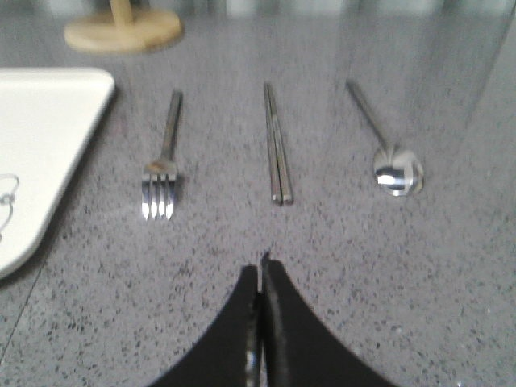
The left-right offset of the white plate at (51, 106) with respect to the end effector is 19.6 cm left.
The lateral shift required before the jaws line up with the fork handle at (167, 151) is 7.6 cm left.
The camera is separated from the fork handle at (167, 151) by 32.2 cm.
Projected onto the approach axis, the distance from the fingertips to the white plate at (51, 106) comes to 27.7 cm.
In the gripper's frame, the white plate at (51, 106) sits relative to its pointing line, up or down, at 0.7 cm up.
